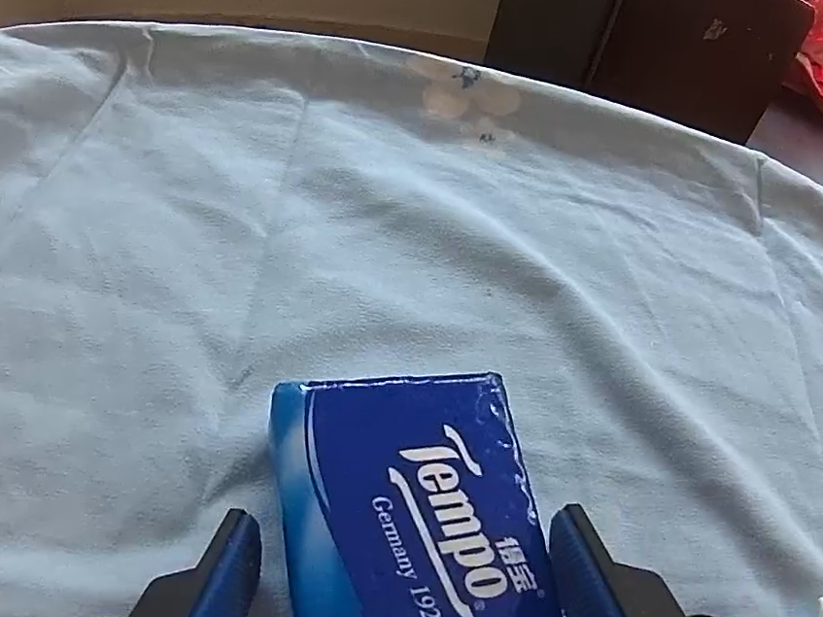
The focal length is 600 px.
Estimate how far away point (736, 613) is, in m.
0.139
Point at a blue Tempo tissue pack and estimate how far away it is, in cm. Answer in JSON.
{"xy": [421, 583], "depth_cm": 10.7}
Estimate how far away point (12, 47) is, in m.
0.205
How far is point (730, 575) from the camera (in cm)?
14.6
